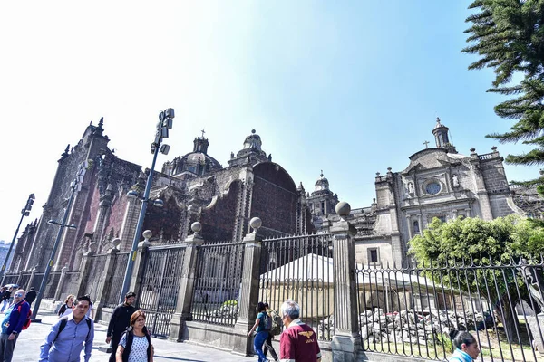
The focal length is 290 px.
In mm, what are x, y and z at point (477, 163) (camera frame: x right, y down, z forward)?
(19736, -1699, 27719)

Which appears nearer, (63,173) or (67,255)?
(67,255)

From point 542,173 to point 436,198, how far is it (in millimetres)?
23375

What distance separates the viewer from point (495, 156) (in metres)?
27.4

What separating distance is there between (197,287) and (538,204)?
105 feet

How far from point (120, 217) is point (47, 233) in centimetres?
1785

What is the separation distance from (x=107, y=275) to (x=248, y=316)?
28.3 ft

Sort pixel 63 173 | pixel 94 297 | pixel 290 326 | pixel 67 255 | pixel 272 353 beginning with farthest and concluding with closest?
pixel 63 173, pixel 67 255, pixel 94 297, pixel 272 353, pixel 290 326

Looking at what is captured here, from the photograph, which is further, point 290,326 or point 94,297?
point 94,297

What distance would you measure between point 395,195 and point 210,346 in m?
27.7

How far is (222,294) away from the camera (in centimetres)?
925

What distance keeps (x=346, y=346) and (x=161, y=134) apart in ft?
27.5

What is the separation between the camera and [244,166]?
1106 inches

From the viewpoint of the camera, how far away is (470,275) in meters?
11.6

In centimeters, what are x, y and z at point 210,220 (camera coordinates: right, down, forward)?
(-497, 320, 2342)

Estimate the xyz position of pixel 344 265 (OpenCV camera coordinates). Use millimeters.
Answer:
(1674, 1945, 6617)

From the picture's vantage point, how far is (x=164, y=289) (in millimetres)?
10656

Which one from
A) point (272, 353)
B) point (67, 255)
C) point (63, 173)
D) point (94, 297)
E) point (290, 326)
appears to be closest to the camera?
point (290, 326)

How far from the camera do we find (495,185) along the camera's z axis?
26.5 m

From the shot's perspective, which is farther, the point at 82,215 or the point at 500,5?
the point at 82,215

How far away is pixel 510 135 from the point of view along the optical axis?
7.03 metres

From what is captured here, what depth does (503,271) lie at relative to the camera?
5.00m

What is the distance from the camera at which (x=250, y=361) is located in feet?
22.5
